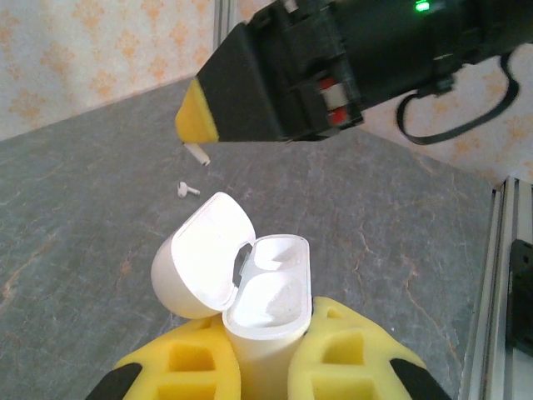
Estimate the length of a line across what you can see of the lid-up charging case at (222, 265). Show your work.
Physical size ≈ 3.7 cm
Endpoints: (171, 236), (310, 316)
Apparent size = √((310 − 171)² + (316 − 236)²) = 160 px
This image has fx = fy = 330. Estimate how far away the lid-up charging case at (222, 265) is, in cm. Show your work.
Distance from the camera = focal length × physical size ÷ apparent size = 330 × 3.7 ÷ 160 = 7.6 cm
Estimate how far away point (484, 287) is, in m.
0.426
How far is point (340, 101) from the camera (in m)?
0.135
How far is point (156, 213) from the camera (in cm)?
44.4
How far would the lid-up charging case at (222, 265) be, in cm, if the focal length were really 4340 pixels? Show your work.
Distance from the camera = focal length × physical size ÷ apparent size = 4340 × 3.7 ÷ 160 = 100.4 cm
